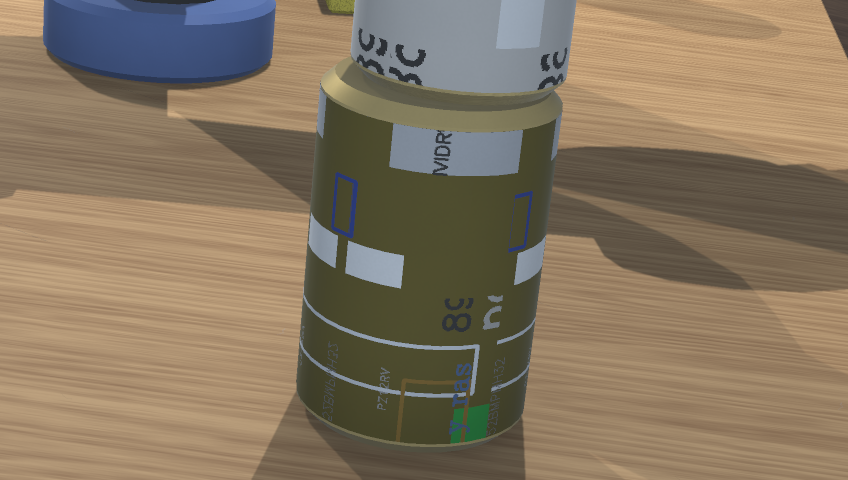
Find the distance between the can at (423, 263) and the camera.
Roughly 539 millimetres.
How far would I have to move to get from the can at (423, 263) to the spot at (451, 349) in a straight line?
Roughly 29 millimetres in a straight line.
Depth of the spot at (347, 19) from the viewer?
I'd estimate 1068 millimetres.
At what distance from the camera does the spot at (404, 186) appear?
532 millimetres from the camera.
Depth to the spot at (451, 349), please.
It's 550 millimetres away.
